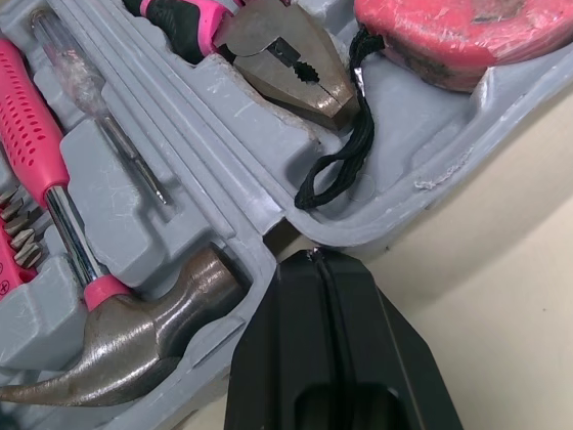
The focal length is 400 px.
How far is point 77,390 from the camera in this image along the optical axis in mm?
101

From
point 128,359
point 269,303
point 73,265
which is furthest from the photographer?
point 73,265

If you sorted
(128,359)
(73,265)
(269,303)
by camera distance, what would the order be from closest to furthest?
(269,303)
(128,359)
(73,265)

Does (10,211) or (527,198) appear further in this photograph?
(10,211)

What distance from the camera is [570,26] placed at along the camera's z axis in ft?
0.30

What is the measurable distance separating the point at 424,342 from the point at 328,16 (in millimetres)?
101

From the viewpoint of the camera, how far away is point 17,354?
11.3 centimetres

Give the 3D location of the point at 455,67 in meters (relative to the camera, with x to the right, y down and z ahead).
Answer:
(0.042, -0.037, 0.101)

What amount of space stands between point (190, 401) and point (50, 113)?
0.13 meters

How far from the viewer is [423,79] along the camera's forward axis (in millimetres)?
112

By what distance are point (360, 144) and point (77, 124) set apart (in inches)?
4.32

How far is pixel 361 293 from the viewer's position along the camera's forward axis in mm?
76

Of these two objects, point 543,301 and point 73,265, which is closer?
point 543,301

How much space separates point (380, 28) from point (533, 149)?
51 mm

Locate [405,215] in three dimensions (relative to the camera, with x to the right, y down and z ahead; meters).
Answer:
(0.026, 0.000, 0.091)

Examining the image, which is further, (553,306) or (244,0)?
(244,0)

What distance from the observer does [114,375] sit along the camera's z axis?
0.10m

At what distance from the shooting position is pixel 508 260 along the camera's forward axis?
0.09 m

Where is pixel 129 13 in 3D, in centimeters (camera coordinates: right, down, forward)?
(-6.2, -7.9, 15.7)

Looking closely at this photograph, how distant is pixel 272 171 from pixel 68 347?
78 mm

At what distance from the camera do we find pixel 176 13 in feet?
0.46

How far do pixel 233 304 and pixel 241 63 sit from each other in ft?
0.24

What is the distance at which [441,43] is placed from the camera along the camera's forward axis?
100 millimetres
